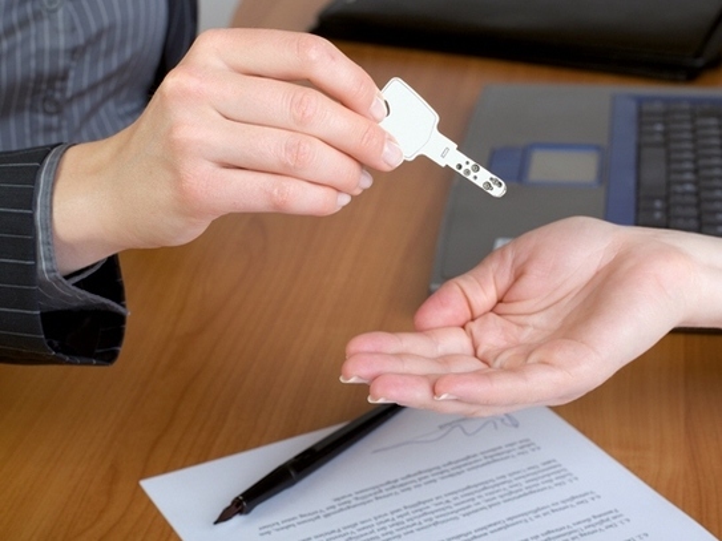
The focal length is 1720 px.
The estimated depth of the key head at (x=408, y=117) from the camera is 74.6cm.
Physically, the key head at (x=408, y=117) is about 3.4cm in length.
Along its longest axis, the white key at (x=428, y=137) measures 6.8cm.
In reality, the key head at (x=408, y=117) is 2.3cm wide.
